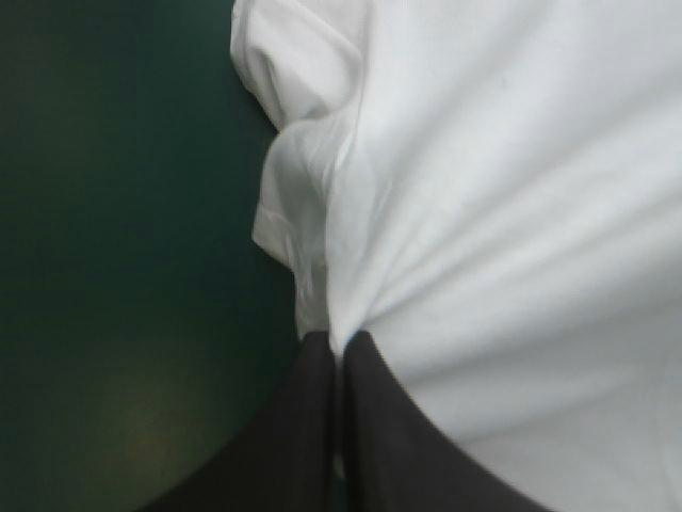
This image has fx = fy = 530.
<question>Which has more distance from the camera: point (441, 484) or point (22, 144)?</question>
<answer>point (22, 144)</answer>
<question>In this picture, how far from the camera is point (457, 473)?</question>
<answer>~66 millimeters</answer>
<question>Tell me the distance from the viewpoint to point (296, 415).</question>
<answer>~82 millimeters</answer>
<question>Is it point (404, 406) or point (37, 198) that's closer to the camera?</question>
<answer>point (404, 406)</answer>
